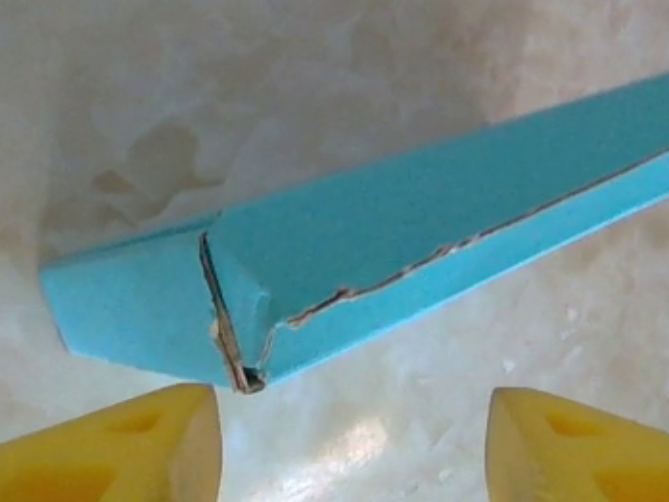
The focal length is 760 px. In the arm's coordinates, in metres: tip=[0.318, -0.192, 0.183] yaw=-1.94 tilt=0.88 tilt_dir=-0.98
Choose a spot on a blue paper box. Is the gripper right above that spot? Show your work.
Blue paper box: at (248, 294)
Spot straight below the gripper: (40, 360)
Error right in the picture ≈ 0.001 m
Error up in the picture ≈ 0.017 m
Picture right, in the arm's axes = (cos(yaw), sin(yaw)) = (cos(-1.94), sin(-1.94)) = (-0.361, -0.933)
Picture up, in the arm's axes = (-sin(yaw), cos(yaw)) = (0.933, -0.361)
Move = error right · picture right + error up · picture up = 0.001 · (-0.361, -0.933) + 0.017 · (0.933, -0.361) = (0.016, -0.007) m
Goal = tip + move = (0.318, -0.192) + (0.016, -0.007) = (0.334, -0.199) m
Distance to move = √(0.016² + (-0.007)²) = 0.017 m
Lined up (within 0.02 m)? 0.017 < 0.02, so yes
